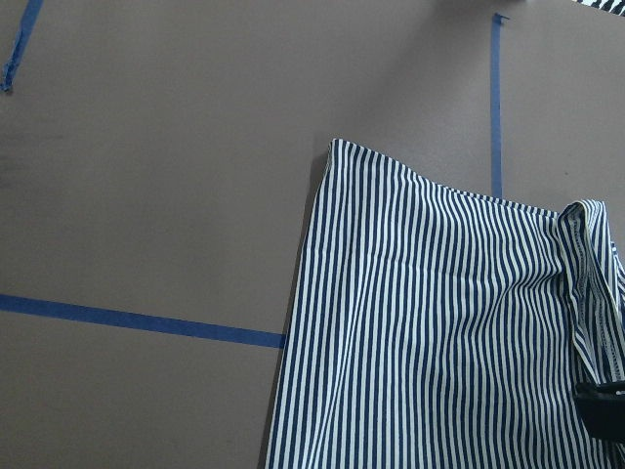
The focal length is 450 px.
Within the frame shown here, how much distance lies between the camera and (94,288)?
11.89 inches

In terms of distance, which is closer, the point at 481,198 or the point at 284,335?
the point at 284,335

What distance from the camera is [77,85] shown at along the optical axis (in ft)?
1.114

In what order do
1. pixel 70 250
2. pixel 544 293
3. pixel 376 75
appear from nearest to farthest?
pixel 70 250 → pixel 544 293 → pixel 376 75

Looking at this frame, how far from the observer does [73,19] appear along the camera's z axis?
35.4 centimetres

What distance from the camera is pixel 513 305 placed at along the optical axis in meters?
0.363

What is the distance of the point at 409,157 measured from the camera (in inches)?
15.22

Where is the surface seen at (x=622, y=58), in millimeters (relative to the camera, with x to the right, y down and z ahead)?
(330, -191, 481)

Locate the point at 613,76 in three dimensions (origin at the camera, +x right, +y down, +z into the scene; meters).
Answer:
(0.313, -0.167, 0.470)

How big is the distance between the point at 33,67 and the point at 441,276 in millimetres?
346

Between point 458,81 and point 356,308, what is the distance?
9.38 inches

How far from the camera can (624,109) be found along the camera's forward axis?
1.508ft

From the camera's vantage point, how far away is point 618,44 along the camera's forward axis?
0.485 meters

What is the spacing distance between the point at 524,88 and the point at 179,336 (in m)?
0.384

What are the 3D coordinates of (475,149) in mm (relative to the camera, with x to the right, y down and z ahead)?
(144, -77, 403)

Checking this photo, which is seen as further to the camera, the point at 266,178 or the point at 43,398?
the point at 266,178

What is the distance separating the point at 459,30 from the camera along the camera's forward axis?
440 mm

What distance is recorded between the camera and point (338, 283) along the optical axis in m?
0.336

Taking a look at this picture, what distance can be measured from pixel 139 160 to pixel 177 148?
2.9 cm

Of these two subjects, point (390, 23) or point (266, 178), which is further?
point (390, 23)

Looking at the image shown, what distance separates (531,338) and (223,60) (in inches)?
13.16

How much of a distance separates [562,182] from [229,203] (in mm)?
302

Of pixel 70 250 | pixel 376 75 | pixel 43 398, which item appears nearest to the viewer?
pixel 43 398
